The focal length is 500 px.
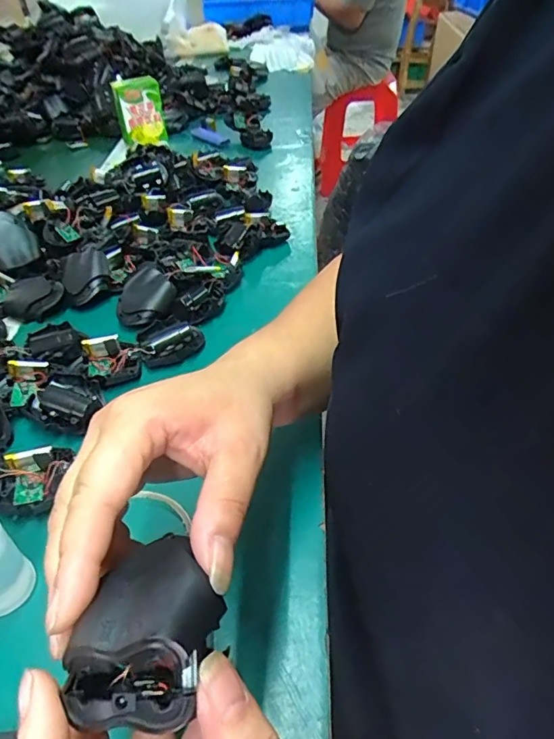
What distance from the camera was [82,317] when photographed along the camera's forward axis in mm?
525

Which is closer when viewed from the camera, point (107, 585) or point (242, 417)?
point (107, 585)

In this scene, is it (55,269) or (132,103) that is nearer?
(55,269)

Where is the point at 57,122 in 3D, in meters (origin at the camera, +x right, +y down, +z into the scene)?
(-0.411, -0.463, 0.939)

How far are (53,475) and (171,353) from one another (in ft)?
0.48

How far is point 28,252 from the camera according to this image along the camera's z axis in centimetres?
54.6

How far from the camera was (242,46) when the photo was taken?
130.6cm

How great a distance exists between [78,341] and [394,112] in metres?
1.97

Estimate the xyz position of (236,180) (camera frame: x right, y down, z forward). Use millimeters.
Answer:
(-58, -274, 723)

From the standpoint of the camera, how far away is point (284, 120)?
910 mm

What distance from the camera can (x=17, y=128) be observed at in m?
0.91

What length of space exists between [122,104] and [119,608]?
2.613 ft

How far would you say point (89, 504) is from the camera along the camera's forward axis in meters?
0.19

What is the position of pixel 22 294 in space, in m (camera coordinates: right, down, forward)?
(-0.260, -0.076, 0.511)

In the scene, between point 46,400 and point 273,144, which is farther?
point 273,144

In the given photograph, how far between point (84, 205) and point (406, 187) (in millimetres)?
497

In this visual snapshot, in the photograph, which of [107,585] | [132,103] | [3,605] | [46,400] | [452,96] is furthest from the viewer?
[132,103]

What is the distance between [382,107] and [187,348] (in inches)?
76.13

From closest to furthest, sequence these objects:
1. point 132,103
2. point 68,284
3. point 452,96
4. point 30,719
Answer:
point 30,719 → point 452,96 → point 68,284 → point 132,103

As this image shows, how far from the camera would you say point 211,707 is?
0.15 m

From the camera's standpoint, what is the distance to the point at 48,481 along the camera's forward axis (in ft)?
1.19

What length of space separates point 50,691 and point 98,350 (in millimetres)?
334

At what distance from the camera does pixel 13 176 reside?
761mm
